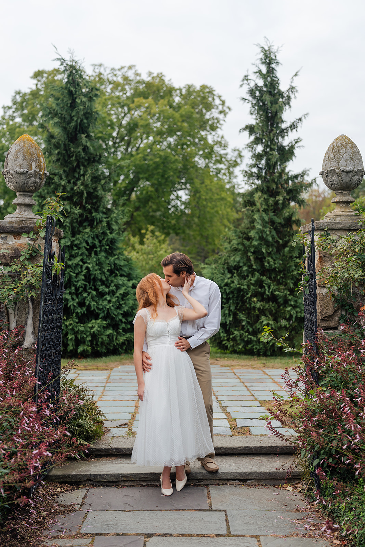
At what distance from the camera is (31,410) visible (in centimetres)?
296

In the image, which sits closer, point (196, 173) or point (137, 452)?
point (137, 452)

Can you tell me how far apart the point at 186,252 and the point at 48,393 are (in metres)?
20.6

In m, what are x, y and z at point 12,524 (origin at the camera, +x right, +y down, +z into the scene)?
(-1.05, 1.55, 2.80)

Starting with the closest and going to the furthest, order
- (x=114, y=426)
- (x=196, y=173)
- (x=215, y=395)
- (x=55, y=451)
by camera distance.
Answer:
(x=55, y=451)
(x=114, y=426)
(x=215, y=395)
(x=196, y=173)

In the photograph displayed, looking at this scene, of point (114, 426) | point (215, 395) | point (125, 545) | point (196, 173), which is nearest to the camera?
point (125, 545)

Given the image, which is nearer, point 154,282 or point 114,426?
point 154,282

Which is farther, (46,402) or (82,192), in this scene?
(82,192)

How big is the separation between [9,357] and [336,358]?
256 cm

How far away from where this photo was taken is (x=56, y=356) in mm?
3926

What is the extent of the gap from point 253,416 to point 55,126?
7.20 metres

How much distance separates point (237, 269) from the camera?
9641mm

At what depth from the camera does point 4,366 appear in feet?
11.1

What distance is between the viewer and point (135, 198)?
20.4 meters

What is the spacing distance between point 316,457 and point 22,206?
10.6 ft

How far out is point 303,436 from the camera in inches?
130

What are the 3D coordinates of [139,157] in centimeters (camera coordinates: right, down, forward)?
(-178, -477, 1856)

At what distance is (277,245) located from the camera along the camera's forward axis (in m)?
9.56

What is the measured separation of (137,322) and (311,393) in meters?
1.39

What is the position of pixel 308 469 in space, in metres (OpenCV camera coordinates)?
(0.99, 1.54, 3.56)

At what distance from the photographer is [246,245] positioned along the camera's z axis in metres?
9.45

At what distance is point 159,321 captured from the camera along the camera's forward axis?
3498 mm

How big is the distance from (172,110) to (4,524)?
18.3 meters
